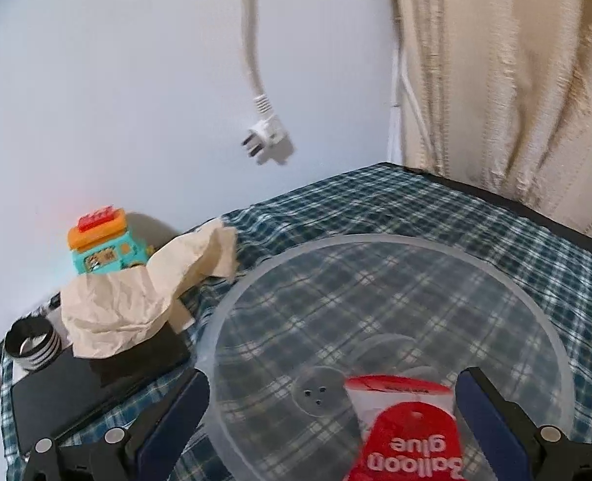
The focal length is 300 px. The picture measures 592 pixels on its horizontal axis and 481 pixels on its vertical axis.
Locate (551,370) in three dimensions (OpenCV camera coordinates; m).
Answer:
(0.155, 0.075, 0.121)

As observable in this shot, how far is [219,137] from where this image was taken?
342 millimetres

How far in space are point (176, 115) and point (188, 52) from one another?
7.4 cm

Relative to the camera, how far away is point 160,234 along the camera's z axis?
1.103ft

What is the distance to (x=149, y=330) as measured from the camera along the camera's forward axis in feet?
0.571

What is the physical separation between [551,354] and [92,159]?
42.1cm

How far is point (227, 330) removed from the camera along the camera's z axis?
0.179 m

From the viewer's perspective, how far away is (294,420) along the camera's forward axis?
5.72 inches

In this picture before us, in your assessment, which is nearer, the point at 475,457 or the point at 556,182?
the point at 475,457

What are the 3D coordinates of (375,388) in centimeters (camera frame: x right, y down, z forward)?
(3.9, 7.4, 13.4)

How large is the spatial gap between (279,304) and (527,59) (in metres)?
0.449

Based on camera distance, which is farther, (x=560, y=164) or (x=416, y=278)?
(x=560, y=164)

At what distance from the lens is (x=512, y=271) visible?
0.248 metres

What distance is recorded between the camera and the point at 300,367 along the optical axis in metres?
0.177

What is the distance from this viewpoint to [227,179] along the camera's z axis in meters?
0.373

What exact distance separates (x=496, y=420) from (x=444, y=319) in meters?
0.152

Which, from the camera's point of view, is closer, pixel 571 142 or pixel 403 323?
pixel 403 323

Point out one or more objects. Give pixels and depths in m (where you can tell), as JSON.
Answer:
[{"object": "striped roll", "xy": [34, 345]}, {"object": "packet", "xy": [406, 453], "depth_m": 0.100}, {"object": "black box", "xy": [83, 389]}]
